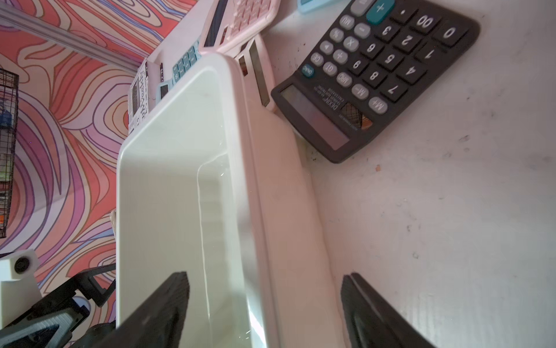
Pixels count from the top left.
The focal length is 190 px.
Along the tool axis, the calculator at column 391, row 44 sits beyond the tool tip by 14cm.
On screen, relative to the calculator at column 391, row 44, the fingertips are lower.
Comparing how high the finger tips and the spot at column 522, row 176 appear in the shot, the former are lower.
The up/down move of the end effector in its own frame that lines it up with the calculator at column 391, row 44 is 11cm up.
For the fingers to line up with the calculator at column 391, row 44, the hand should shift 11cm to the right.
